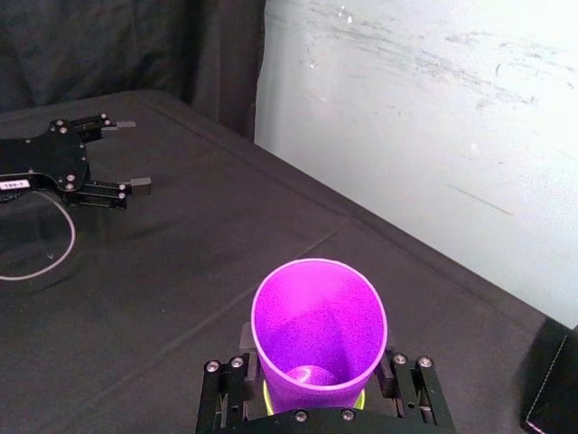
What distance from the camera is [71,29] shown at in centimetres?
63.2

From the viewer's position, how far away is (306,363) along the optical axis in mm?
211

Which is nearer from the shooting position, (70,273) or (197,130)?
(70,273)

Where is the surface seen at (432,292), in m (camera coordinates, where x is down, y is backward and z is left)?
(0.079, -0.404, -0.159)

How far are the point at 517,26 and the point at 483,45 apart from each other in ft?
0.161

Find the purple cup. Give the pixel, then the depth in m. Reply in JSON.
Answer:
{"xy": [318, 326], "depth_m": 0.192}

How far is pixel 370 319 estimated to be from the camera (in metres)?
0.167

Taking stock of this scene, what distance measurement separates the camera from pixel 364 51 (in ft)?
2.334

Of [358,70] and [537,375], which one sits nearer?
[537,375]

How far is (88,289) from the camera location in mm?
360

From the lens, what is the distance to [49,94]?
26.41 inches

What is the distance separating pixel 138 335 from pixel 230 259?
12.7 centimetres

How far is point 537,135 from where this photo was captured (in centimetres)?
55.0

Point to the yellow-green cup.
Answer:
[268,400]

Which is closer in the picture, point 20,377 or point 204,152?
point 20,377

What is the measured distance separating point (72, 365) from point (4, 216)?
245 mm

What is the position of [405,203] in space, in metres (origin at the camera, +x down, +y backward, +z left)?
(-0.041, -0.781, -0.247)

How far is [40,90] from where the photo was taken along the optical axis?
65.9cm

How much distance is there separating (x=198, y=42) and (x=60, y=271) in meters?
0.617
